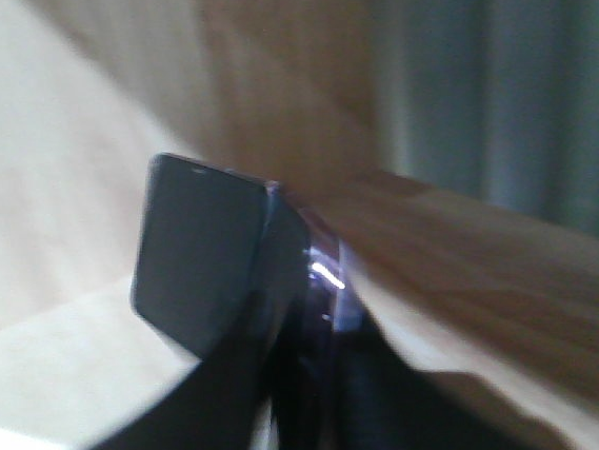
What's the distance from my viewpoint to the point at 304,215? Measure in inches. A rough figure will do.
~5 inches
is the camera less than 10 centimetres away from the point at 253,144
No
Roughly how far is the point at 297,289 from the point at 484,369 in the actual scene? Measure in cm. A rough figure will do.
~12 centimetres
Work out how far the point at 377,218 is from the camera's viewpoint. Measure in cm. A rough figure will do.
~31 centimetres
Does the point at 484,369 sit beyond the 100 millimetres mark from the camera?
Yes
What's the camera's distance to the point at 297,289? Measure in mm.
~106 millimetres
